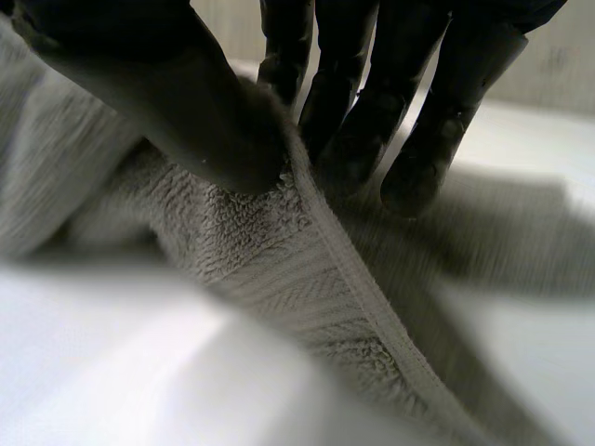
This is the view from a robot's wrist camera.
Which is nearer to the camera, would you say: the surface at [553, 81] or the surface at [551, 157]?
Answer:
the surface at [551, 157]
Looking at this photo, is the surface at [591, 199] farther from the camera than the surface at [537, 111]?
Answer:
no
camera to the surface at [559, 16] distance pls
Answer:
approx. 49.8 centimeters
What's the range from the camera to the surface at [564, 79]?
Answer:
approx. 52.1 centimeters
